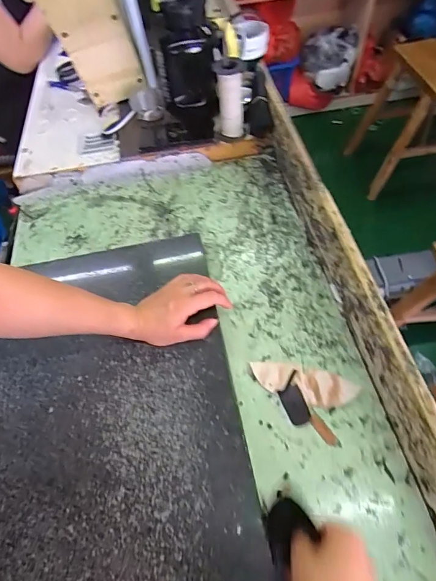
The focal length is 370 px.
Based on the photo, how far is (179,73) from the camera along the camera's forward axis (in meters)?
0.728

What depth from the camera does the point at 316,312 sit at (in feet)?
1.832

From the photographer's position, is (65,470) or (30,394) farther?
(30,394)

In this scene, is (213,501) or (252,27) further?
(252,27)

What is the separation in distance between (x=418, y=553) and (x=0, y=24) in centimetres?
135.7

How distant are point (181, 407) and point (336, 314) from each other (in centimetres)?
26.3

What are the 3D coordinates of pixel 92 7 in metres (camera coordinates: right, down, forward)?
(-0.236, -0.534, 0.667)

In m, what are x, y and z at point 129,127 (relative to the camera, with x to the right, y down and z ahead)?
(-0.192, -0.355, 0.785)

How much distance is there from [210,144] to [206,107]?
94 mm

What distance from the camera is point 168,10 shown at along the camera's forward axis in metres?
0.636

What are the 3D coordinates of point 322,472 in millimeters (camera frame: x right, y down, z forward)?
(121, 211, 443)

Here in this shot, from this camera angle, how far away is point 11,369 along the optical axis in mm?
510

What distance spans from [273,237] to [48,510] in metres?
0.491

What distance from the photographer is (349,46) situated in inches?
75.67

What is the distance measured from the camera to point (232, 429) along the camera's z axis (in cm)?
44.8

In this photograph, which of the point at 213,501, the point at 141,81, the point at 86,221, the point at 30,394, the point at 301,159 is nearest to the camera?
the point at 213,501

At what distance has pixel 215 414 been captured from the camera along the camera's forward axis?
1.499 feet

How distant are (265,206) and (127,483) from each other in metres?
0.492

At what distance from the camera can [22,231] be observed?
2.278 feet

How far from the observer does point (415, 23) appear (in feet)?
6.759

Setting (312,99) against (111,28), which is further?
(312,99)

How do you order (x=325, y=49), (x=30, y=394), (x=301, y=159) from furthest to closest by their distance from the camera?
(x=325, y=49)
(x=301, y=159)
(x=30, y=394)

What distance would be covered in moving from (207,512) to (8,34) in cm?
121.0
